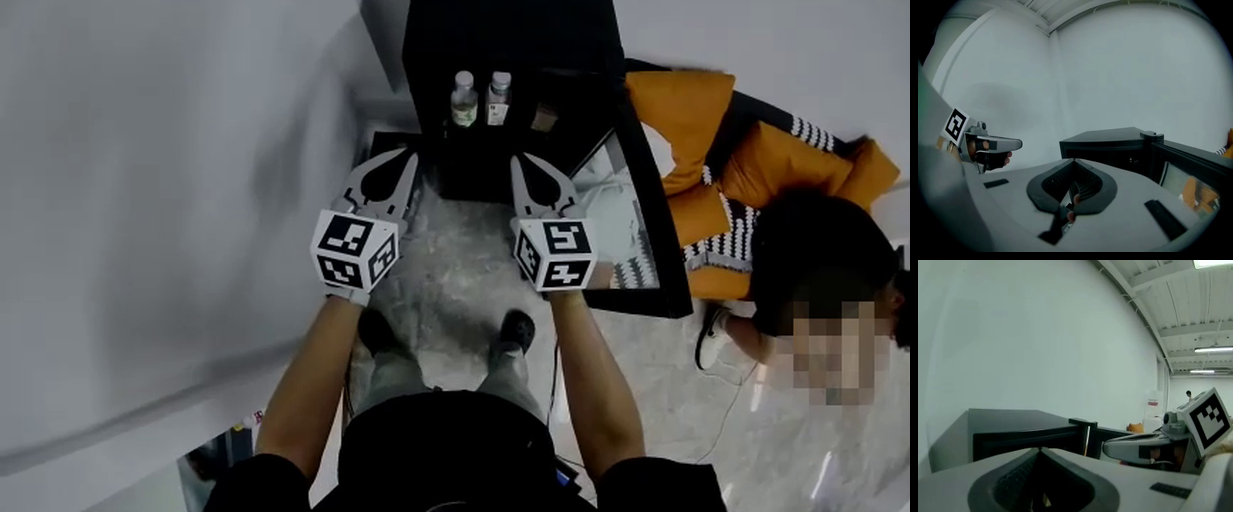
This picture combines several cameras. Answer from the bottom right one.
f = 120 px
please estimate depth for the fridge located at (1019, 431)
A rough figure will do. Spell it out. two hundred sixty-three millimetres
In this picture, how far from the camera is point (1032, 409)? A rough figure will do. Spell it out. six hundred sixty-six millimetres
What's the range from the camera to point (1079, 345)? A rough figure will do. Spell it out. nine hundred fifty-seven millimetres
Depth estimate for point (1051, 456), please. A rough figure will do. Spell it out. eighty-nine millimetres
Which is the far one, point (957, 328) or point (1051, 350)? point (1051, 350)
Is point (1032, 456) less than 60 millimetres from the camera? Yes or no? no
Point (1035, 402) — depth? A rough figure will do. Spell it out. six hundred eighty-one millimetres
